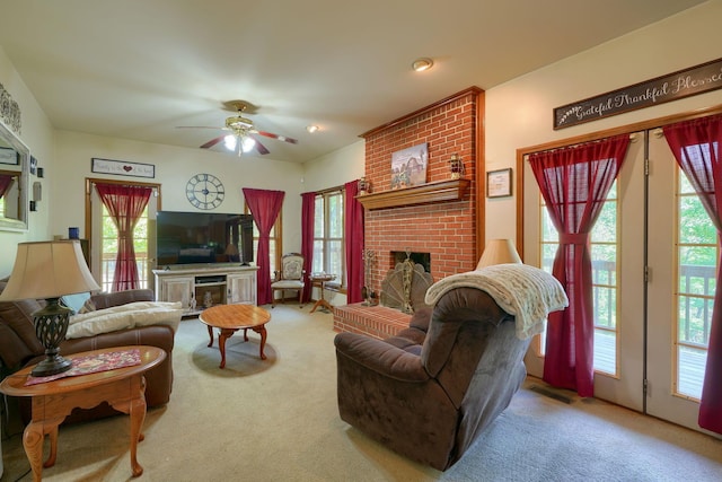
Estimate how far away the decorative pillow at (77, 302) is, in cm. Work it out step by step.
Endpoints: (61, 301), (90, 296)
Real size ≈ 25.3 cm
Apparent size = √((90 − 61)² + (301 − 296)²) = 29 px
Focal length ≈ 320 px
Depth = focal length × real size / apparent size = 320 × 25.3 / 29 = 279.2 cm
